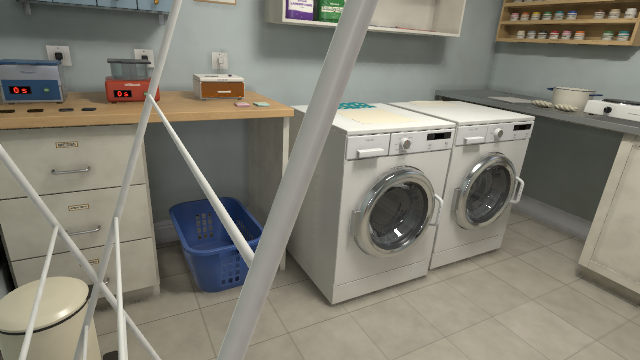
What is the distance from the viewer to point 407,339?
5.147 ft

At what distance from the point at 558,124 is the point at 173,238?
8.845 ft

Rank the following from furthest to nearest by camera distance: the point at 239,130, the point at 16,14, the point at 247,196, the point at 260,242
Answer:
the point at 247,196
the point at 239,130
the point at 16,14
the point at 260,242

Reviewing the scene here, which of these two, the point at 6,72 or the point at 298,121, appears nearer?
the point at 6,72

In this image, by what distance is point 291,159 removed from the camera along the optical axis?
0.567ft

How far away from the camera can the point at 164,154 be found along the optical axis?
202.3cm

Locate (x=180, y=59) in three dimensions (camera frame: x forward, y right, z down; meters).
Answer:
(1.902, -0.723, -0.624)

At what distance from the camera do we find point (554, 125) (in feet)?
8.59

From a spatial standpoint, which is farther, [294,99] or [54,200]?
[294,99]

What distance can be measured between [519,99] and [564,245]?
1.02 meters

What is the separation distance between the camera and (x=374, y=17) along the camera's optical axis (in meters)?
2.34

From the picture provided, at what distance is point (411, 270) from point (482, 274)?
45.9 centimetres

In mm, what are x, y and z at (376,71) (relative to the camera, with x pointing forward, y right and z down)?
(2495, 384, -737)

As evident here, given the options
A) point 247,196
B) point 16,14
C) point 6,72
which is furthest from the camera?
point 247,196

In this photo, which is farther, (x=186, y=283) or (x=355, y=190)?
(x=186, y=283)

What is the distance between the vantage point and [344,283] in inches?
67.76

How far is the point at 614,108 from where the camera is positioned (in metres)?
1.89

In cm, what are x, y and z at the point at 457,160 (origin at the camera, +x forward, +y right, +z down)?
(184.3, 69.0, -9.8)

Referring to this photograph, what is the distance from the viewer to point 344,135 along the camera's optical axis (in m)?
1.45

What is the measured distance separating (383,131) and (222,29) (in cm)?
107.4

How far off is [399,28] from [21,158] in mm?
2121

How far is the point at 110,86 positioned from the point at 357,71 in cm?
148.5

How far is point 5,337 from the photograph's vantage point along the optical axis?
3.443ft
